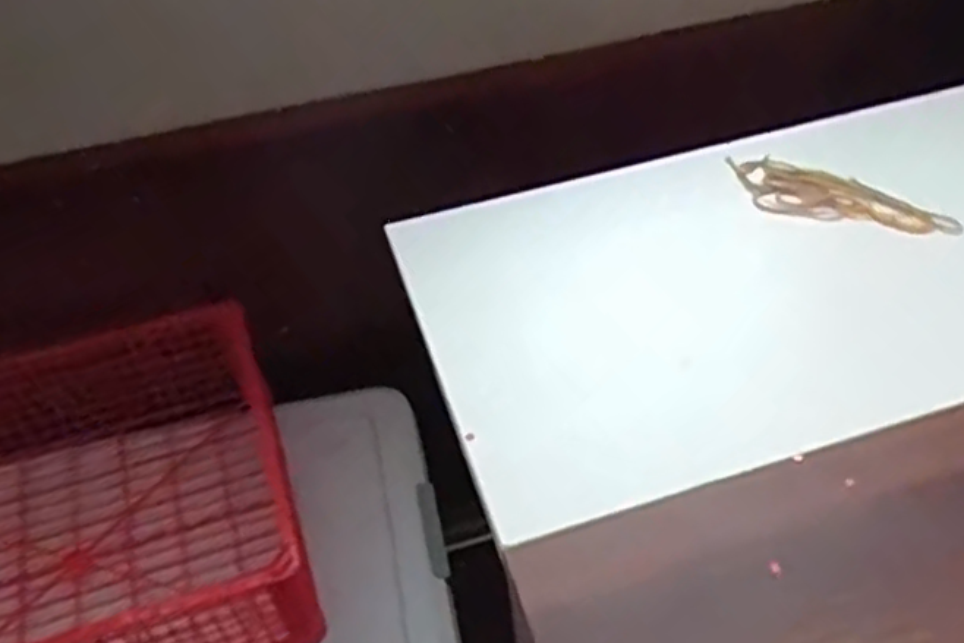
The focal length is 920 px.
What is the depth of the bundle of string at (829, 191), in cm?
64.6
